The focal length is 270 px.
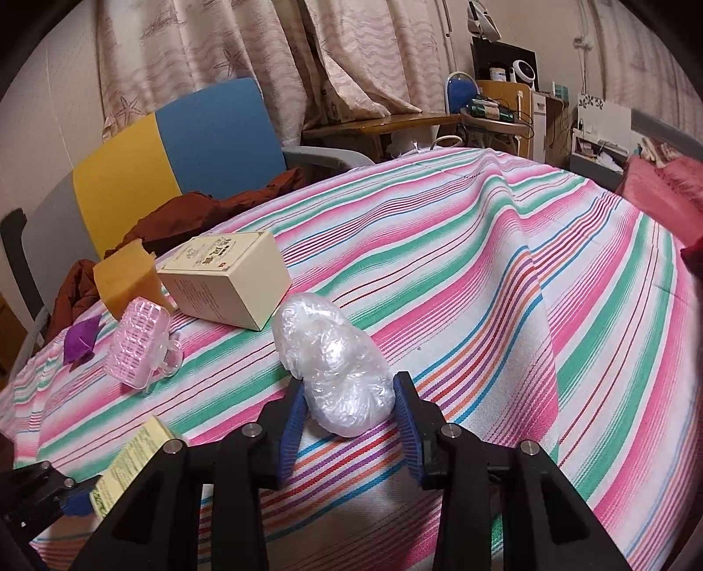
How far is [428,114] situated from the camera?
2.979 ft

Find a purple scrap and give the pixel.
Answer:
[79,338]

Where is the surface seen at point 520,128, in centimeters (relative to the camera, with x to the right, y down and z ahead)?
(94.9, -99.5, 103.3)

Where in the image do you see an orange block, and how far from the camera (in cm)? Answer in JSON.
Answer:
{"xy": [125, 276], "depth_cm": 15.1}

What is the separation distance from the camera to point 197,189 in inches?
28.00

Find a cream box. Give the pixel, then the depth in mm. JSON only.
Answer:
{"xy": [229, 279], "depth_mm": 147}

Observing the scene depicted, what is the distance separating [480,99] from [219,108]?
1530mm

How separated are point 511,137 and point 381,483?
1.950 metres

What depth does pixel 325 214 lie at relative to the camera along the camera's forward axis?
28.8 centimetres

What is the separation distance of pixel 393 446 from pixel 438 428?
3.4 centimetres

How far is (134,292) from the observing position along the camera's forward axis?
15.6 cm

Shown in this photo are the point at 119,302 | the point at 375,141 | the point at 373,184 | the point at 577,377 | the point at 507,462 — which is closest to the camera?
the point at 507,462

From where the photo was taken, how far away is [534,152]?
4.352ft

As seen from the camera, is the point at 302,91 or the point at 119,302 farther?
the point at 302,91

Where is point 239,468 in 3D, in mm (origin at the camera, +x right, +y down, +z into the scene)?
(-29, 43, 58)

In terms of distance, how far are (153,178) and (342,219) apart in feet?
2.547

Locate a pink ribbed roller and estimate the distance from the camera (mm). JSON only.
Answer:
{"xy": [138, 346], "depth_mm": 145}

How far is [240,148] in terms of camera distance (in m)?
0.728

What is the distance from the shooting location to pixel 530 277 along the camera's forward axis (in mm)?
125

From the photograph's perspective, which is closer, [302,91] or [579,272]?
[579,272]

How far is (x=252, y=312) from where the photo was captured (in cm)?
16.7
